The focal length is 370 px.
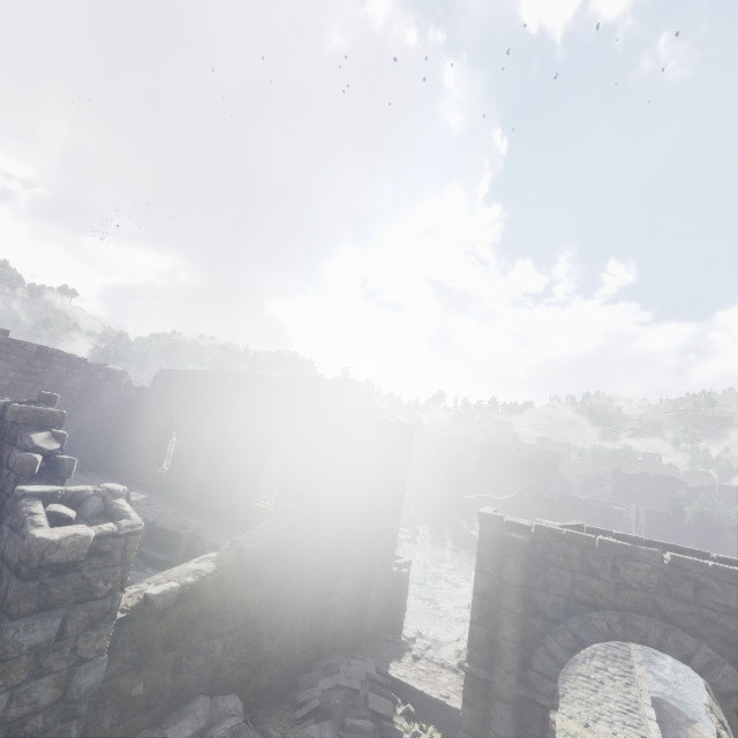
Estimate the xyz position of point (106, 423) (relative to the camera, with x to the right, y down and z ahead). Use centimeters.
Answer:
(-1650, 344, 2320)

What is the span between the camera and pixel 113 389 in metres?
23.4

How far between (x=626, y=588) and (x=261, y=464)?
45.5ft

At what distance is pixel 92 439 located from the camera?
74.2 ft

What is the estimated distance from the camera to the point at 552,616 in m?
8.98

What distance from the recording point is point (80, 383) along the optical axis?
21.9 metres

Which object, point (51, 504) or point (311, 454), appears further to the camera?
point (311, 454)

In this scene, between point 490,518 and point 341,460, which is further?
point 341,460

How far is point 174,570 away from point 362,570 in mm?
6722

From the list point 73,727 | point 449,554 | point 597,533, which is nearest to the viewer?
point 73,727

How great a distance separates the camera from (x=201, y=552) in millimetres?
11422

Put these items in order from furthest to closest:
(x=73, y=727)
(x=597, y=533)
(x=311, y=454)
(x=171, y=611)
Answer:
(x=311, y=454) → (x=597, y=533) → (x=171, y=611) → (x=73, y=727)

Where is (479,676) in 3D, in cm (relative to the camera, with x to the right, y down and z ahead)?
(272, 760, 912)

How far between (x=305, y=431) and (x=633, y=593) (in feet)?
38.7

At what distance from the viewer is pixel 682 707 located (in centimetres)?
1894

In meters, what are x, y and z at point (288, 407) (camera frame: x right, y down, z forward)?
(-3.63, 1.75, 16.72)

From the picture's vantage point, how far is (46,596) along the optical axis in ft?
16.3

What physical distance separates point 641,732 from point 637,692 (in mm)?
1990

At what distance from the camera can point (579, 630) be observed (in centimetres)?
861

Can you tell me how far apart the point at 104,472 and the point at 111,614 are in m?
20.8

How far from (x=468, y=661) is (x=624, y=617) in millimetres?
3907

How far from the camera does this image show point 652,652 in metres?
22.6
